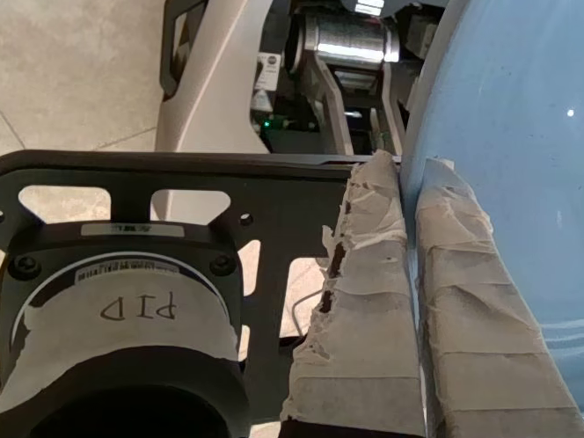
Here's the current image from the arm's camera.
> Measure the straight-line distance from the point at (61,127) to the point at (43,259).
Options: 303.4 centimeters | 552.3 centimeters | 91.5 centimeters | 166.7 centimeters
91.5 centimeters
> closest to cam between the point at (43,259) and the point at (199,56)?
Options: the point at (43,259) | the point at (199,56)
the point at (43,259)
> distance camera the point at (62,257)
Options: 24.4 centimeters | 5.4 centimeters | 11.5 centimeters | 2.6 centimeters
24.4 centimeters
> Please verify whether the lens is less than 200 centimeters from the point at (51,137).
Options: Yes | No
Yes
> depth of the point at (3,3)
Options: 25.9 centimeters | 96.1 centimeters | 13.4 centimeters | 49.9 centimeters
96.1 centimeters
> How far back from the lens is the point at (104,140)?
Options: 205.7 centimeters | 111.6 centimeters | 379.2 centimeters | 60.5 centimeters
111.6 centimeters
